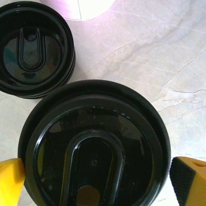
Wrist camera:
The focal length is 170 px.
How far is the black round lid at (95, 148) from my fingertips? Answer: 1 cm
